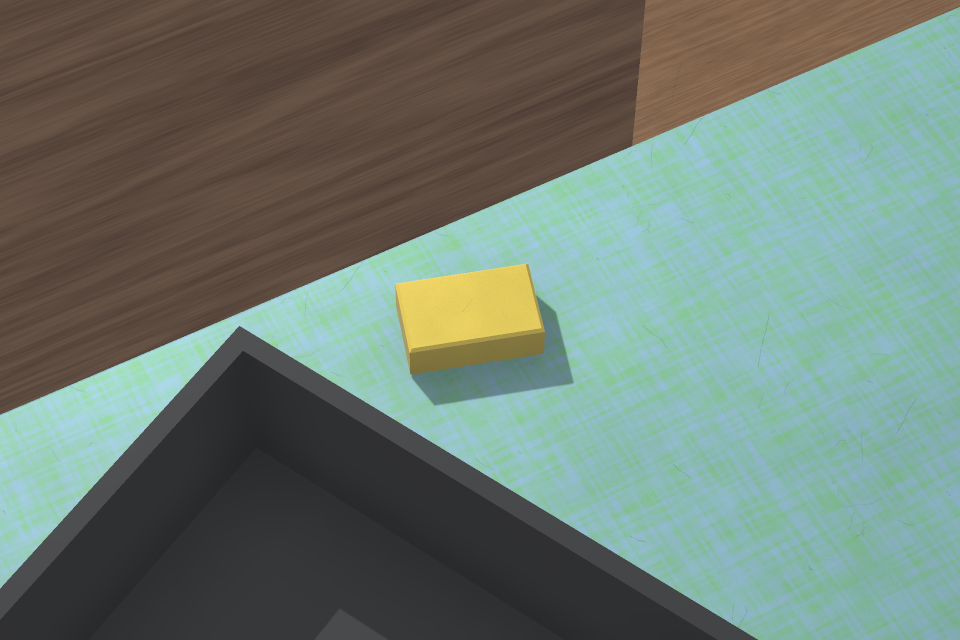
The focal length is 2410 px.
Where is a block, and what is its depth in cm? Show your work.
Location: (469, 318)
Edges: (401, 329), (538, 307)
Size in pixels = √((538 - 401)² + (329 - 307)²) = 139 px
Physical size ≈ 5.8 cm
Depth = focal length × physical size / size in pixels = 2410 × 5.8 / 139 = 100.6 cm
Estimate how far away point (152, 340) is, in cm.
157.5
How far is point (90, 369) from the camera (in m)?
1.566
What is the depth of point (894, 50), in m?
1.105
